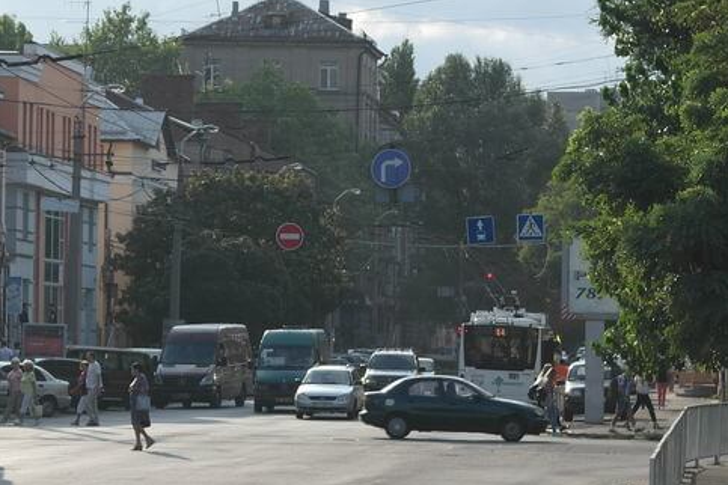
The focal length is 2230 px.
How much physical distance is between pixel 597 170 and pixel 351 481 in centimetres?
1286

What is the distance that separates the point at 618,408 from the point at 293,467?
998 inches

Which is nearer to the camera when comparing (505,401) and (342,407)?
(505,401)

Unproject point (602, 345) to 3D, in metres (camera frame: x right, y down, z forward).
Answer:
(2.87, 1.25, 27.02)

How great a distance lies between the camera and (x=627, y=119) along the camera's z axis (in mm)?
22899

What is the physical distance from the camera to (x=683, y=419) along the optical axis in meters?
32.4

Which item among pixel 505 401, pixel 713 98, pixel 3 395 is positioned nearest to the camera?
pixel 713 98

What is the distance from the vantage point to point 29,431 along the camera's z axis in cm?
5306

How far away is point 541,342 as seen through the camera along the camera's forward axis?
69973 millimetres

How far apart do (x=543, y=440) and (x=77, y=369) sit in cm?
1935

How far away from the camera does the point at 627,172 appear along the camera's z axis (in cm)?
2237

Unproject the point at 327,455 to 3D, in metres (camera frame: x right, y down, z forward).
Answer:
(-0.69, 4.06, 42.42)

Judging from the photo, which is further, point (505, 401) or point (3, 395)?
point (3, 395)

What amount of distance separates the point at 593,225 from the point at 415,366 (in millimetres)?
51125

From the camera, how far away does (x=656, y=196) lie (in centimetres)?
2245

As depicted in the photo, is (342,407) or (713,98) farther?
(342,407)

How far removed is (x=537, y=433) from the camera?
52.2 metres

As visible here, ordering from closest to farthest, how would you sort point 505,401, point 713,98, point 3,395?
point 713,98, point 505,401, point 3,395

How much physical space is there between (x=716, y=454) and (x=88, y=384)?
20.5 m

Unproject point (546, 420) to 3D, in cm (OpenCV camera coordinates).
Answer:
(447, 438, 5485)

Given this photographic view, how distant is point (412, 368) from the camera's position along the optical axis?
242ft

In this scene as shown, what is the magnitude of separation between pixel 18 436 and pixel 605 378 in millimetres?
22640

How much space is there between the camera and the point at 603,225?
23208 millimetres
